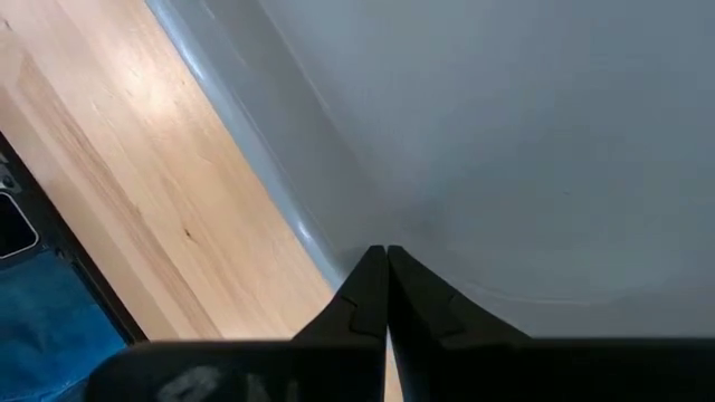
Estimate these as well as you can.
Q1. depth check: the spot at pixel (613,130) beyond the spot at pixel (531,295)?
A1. No.

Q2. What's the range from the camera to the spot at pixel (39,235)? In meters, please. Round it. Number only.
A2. 0.24

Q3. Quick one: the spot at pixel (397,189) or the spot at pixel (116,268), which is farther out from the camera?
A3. spot at pixel (116,268)

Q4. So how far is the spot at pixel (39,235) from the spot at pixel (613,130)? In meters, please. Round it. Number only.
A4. 0.32

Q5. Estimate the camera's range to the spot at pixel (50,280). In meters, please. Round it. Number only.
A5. 0.26

